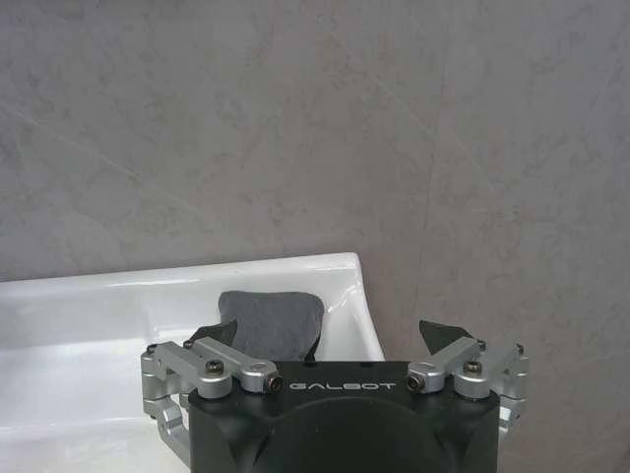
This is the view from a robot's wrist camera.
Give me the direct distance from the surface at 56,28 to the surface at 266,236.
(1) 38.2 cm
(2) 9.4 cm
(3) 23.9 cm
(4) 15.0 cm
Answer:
3
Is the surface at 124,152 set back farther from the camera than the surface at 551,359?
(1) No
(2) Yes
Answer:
1
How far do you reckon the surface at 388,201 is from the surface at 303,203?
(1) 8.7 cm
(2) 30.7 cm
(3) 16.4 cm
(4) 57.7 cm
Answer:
1
